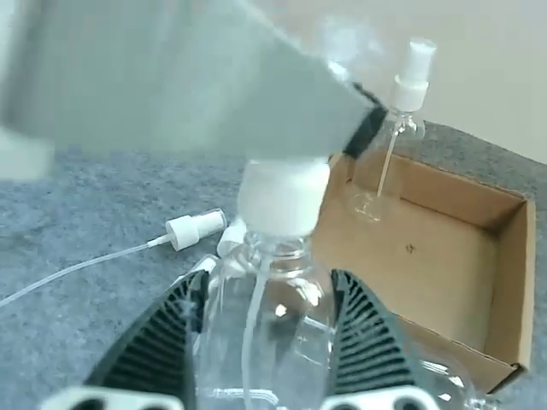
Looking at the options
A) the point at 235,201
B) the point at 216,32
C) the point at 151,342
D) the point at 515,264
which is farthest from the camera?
the point at 235,201

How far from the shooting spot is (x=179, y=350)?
3.54 inches

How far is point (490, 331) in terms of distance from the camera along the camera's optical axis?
0.251 m

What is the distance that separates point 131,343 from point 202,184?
0.273m

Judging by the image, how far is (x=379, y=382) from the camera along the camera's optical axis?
0.080 m

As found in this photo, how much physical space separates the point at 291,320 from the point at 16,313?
0.711 ft

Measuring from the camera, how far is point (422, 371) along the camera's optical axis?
0.083 m

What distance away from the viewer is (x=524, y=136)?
16.66 inches

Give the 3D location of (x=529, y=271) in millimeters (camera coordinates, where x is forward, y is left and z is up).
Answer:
(240, -153, -41)

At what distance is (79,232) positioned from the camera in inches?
11.52

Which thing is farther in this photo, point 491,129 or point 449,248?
point 491,129

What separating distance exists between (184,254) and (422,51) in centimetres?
21.2

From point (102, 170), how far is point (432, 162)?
0.324 m

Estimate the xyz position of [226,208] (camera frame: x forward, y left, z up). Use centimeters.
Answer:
(32.8, 4.9, -0.3)

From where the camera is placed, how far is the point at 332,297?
0.109 metres

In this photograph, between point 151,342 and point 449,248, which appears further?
point 449,248

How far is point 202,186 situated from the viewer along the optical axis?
0.347 meters

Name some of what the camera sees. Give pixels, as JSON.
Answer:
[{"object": "clear bottle", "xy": [270, 336]}]
